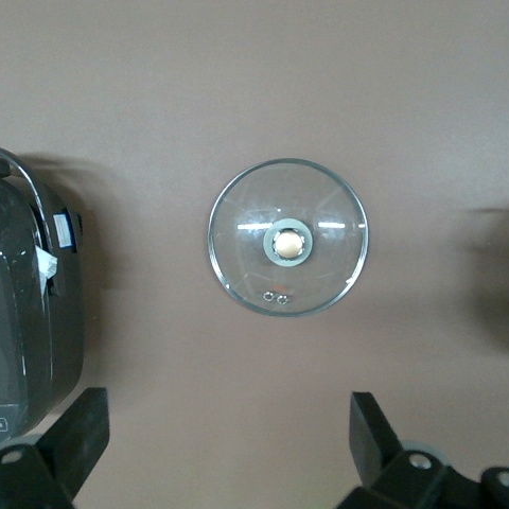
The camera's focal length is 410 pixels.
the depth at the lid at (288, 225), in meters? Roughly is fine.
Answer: 0.58 m.
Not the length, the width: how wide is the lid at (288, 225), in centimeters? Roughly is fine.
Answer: 24 cm.
